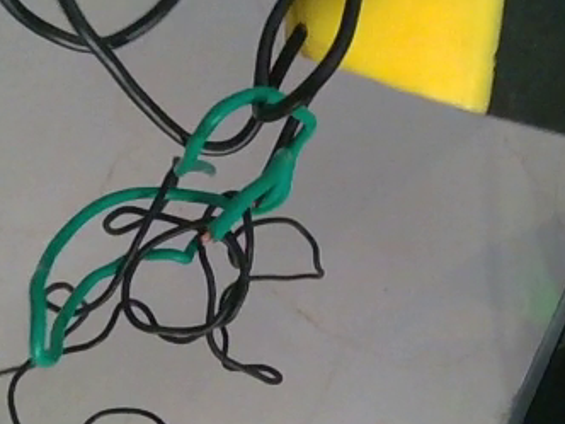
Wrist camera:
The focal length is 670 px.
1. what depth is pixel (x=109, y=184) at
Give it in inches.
11.3 inches.
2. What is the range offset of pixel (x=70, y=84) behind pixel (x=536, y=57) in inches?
6.3 inches.
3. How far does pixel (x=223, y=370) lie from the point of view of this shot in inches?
10.8 inches.
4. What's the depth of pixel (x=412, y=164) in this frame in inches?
16.1 inches.
